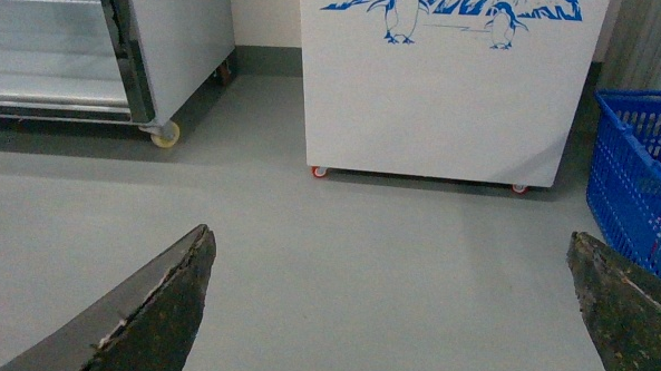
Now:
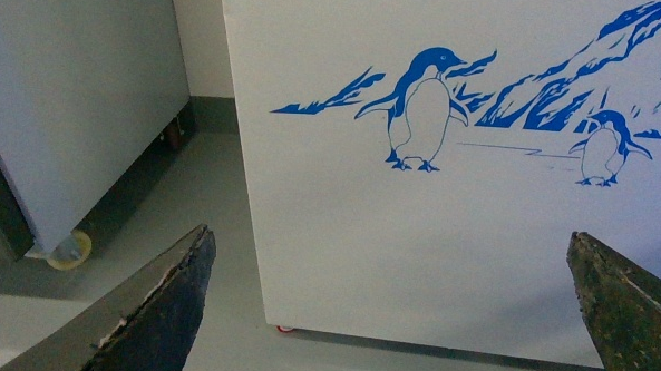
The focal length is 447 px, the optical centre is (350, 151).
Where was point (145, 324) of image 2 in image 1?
on the gripper
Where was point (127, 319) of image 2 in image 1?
on the gripper
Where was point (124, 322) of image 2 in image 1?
on the gripper
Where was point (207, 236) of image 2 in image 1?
on the gripper
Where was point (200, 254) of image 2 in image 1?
on the gripper
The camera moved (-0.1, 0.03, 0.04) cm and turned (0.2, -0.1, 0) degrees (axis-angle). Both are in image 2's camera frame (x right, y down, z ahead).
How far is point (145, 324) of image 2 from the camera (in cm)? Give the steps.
Same point in image 1: it moves with the camera, so can't triangulate
Depth by eye ≈ 7.3 cm
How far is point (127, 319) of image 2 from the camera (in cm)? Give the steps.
Same point in image 1: it moves with the camera, so can't triangulate
Depth by eye ≈ 6.8 cm
